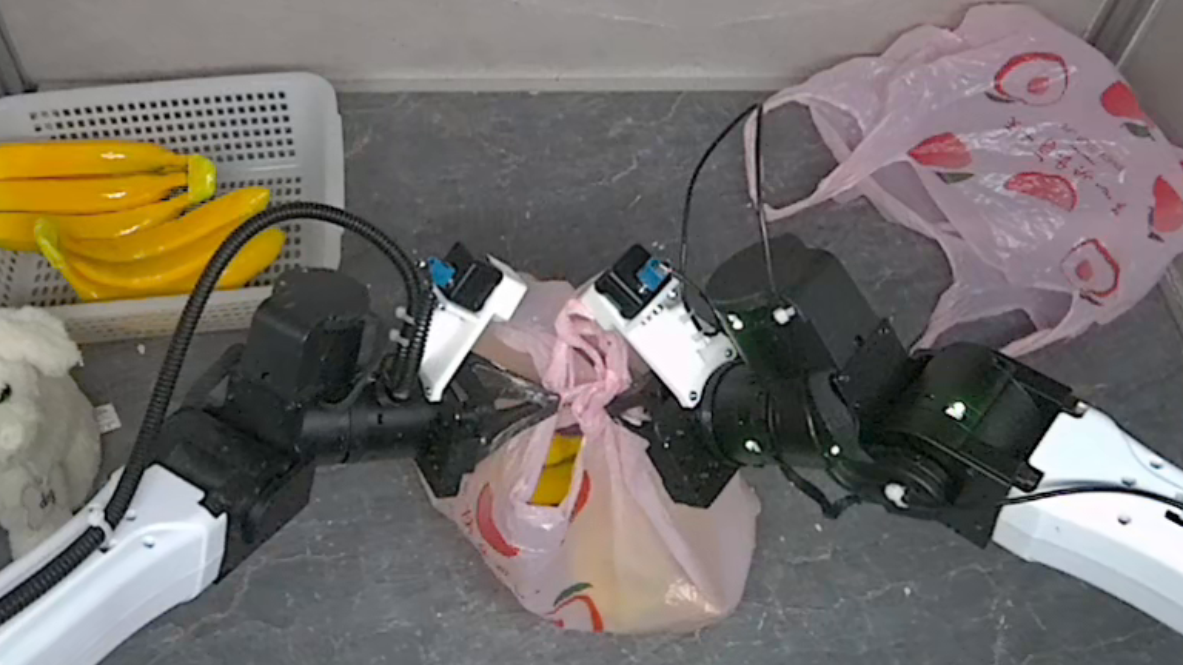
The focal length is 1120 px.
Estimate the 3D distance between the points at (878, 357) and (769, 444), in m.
0.085
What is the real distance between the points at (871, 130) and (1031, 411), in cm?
63.6
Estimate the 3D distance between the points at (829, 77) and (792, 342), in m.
0.658
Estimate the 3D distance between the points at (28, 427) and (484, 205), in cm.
49.0
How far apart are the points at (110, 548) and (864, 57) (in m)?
0.934
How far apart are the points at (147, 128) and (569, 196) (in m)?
0.428
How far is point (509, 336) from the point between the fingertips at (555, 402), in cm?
6.5
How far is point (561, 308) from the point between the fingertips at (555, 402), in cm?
10.4
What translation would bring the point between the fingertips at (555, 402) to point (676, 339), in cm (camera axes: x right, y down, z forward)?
6.4, -5.8, -11.3
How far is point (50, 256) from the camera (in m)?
0.957
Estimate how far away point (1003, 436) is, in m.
0.510
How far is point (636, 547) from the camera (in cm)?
76.8
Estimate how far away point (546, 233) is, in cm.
111.3
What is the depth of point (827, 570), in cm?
89.3
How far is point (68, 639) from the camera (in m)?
0.491
